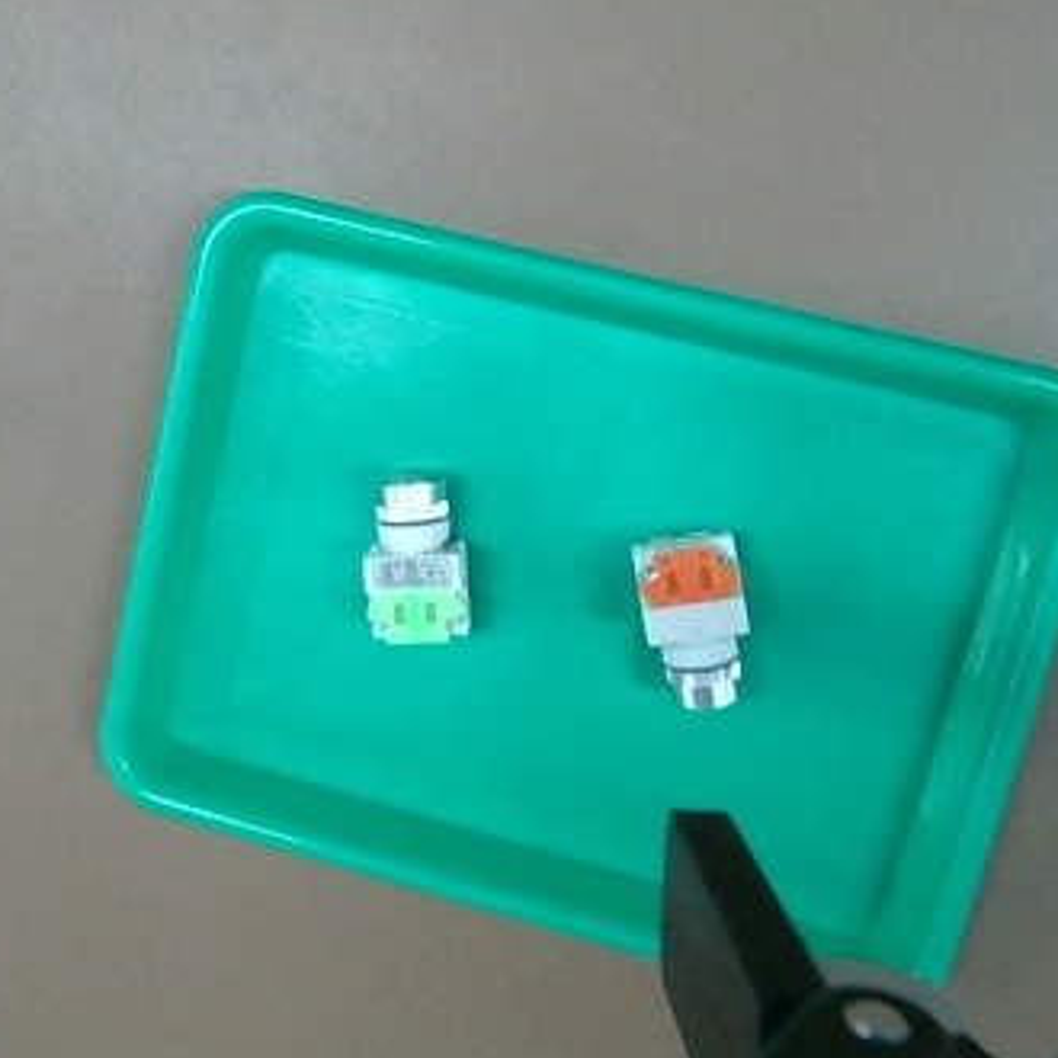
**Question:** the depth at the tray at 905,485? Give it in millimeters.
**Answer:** About 463mm.

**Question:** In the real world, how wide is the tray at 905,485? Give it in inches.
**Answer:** About 13.2in.

